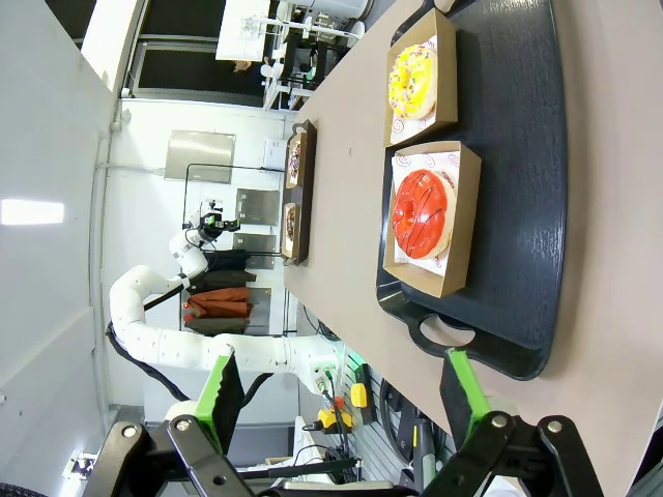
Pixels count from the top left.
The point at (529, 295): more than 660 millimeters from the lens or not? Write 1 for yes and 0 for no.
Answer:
0
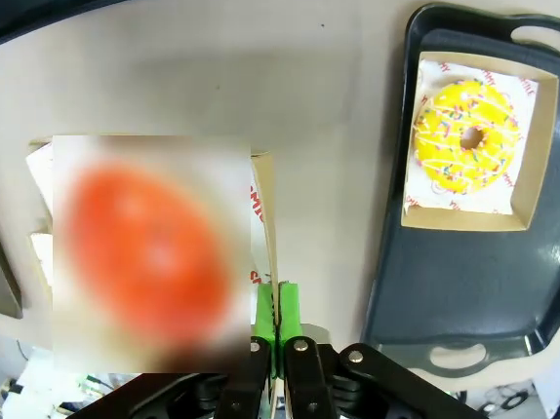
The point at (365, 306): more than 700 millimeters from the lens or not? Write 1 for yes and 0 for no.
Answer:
0
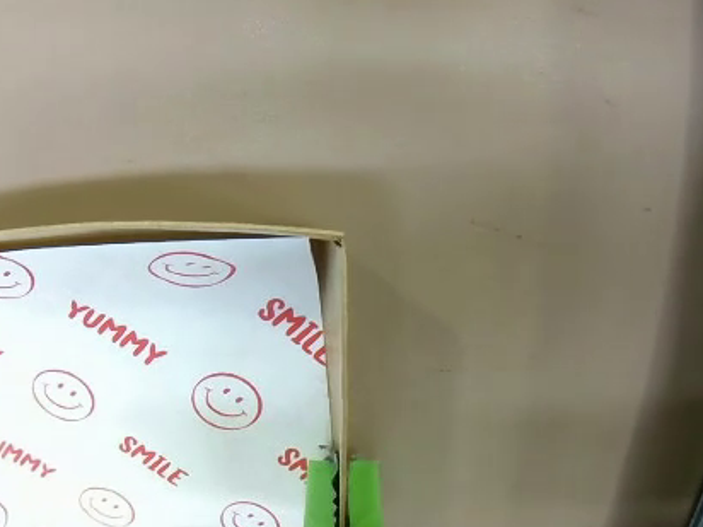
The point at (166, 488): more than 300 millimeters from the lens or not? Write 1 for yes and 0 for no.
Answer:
0
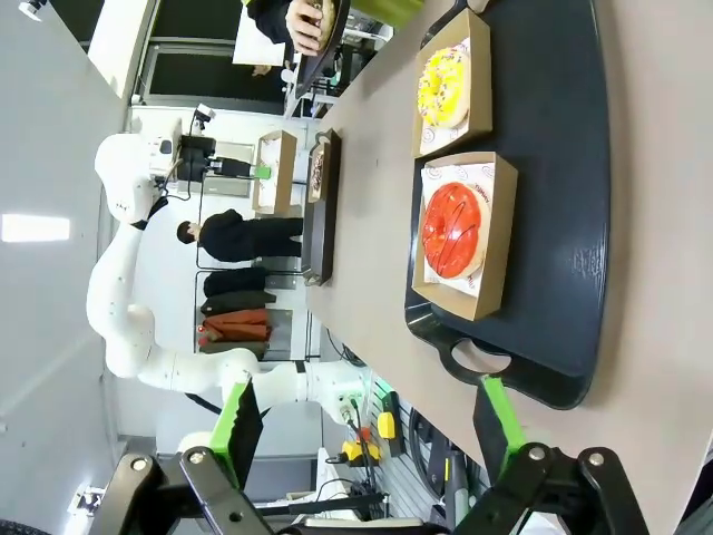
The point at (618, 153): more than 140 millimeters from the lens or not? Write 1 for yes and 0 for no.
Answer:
1
